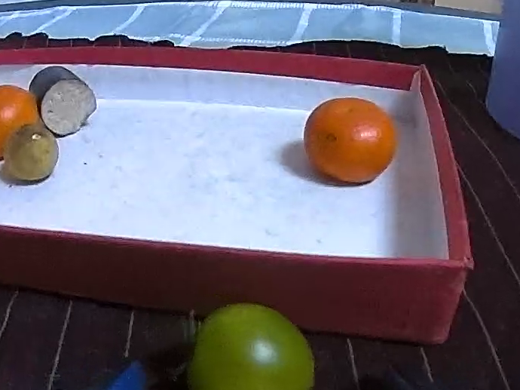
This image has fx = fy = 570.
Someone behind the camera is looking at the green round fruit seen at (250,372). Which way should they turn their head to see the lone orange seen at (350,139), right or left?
right
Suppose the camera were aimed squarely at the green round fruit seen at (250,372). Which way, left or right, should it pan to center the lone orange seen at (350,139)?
right
